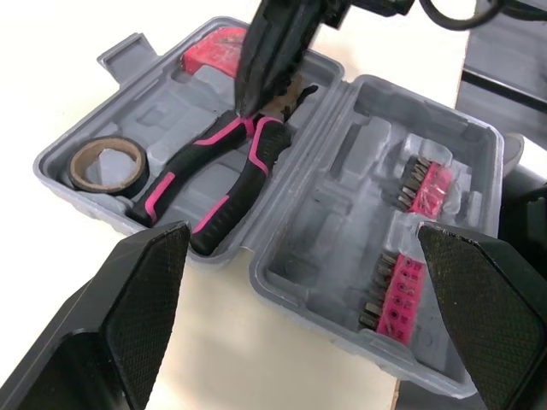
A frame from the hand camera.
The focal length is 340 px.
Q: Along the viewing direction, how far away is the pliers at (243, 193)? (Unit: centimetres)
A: Approximately 18.7 cm.
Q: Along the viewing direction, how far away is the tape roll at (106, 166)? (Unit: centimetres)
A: Approximately 19.6 cm.
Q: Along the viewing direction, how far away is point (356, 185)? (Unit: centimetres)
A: Approximately 21.7 cm.
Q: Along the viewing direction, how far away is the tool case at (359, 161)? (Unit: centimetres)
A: Approximately 22.3 cm.
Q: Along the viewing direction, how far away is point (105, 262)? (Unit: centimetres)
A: Approximately 7.0 cm.
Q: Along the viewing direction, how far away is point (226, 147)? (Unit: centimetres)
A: Approximately 21.7 cm.
